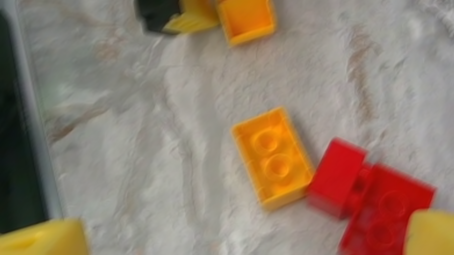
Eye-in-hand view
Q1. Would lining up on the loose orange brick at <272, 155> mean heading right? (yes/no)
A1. yes

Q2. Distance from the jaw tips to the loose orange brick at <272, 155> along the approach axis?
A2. ~13.6 centimetres

